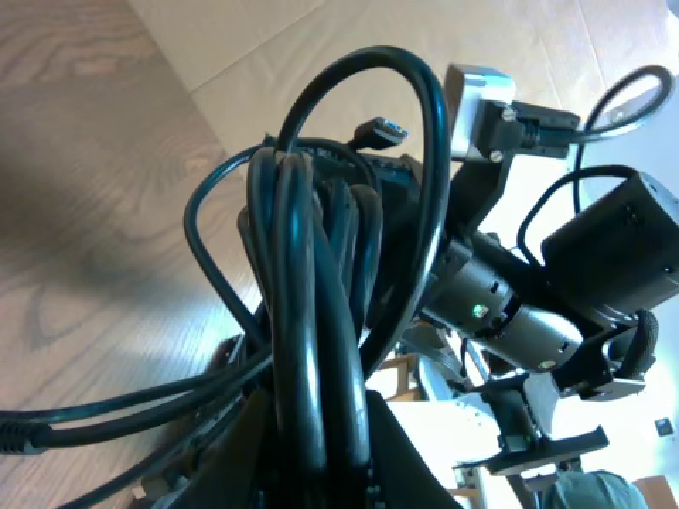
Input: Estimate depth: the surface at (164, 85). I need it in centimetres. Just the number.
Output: 77.7
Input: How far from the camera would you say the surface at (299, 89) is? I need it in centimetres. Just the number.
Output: 84.7
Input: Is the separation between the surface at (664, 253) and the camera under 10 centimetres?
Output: nope
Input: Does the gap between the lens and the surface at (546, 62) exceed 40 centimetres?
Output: yep
